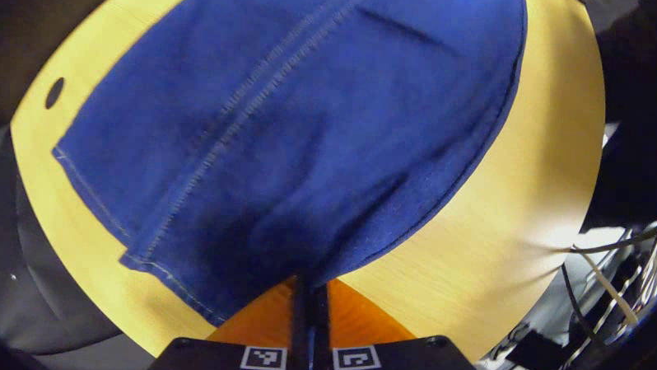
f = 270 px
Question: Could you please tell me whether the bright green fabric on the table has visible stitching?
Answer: The fabric is blue, with visible stitching.

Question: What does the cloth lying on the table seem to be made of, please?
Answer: It seems to be made of denim.

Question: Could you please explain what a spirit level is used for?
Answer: A spirit level is used to check whether a surface is perfectly horizontal or vertical.

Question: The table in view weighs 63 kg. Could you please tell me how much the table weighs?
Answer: 63 kg

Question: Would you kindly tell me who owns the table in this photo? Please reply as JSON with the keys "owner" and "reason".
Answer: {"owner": null, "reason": "The photo does not show who owns the table."}

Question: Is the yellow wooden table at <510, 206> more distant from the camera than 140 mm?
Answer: Yes

